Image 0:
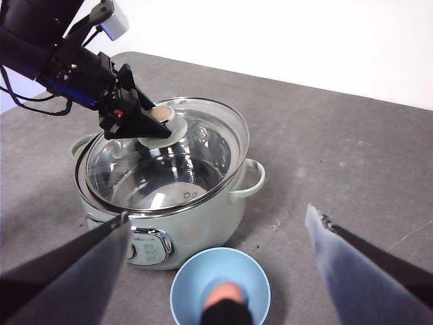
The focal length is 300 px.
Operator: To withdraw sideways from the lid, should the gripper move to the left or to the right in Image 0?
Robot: right
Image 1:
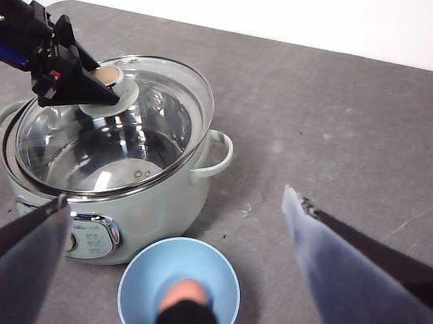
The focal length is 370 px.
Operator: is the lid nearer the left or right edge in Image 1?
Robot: left
